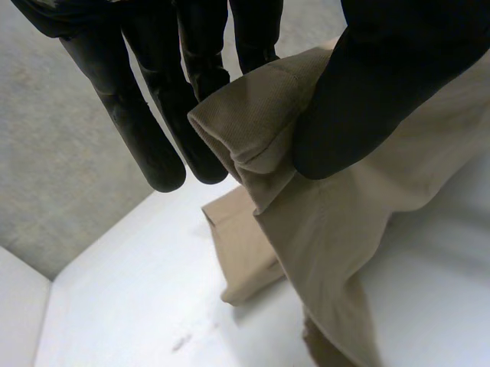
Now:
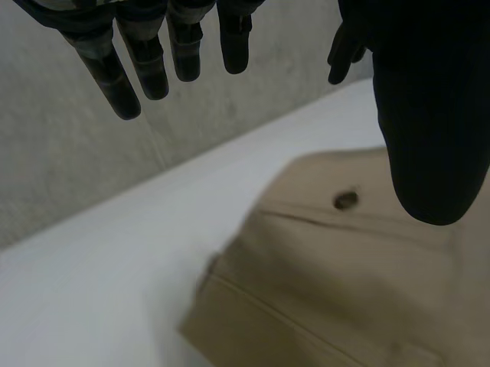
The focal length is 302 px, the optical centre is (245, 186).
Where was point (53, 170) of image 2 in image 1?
[131, 164]
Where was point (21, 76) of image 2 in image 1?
[96, 102]
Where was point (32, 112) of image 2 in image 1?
[108, 125]
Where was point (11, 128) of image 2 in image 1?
[98, 141]
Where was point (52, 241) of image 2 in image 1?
[148, 210]
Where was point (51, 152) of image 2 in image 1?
[127, 151]
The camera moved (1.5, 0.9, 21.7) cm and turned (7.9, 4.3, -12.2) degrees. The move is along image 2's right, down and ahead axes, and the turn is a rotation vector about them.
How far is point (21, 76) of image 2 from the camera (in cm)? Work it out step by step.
Same point in image 1: (96, 102)
Lens distortion: small
Corrected for the turn = (96, 102) rotated by (-7.9, -4.3, 12.2) degrees = (90, 111)
Shift in x = 90 - 21 = 69 px
Pixels from centre = 90 - 245 = -155 px
Depth = (focal length * move right - pixels from centre * move ahead) / shift = (302 * 1.5 - (-155) * 21.7) / 69 = (453 - (-3363.5)) / 69 = 3816.5 / 69 = 55.3 cm
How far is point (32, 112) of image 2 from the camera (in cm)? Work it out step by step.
Same point in image 1: (108, 125)
Lens distortion: small
Corrected for the turn = (108, 125) rotated by (-7.9, -4.3, 12.2) degrees = (96, 136)
Shift in x = 96 - 32 = 64 px
Pixels from centre = 96 - 245 = -149 px
Depth = (focal length * move right - pixels from centre * move ahead) / shift = (302 * 1.5 - (-149) * 21.7) / 64 = (453 - (-3233.3)) / 64 = 3686.3 / 64 = 57.6 cm
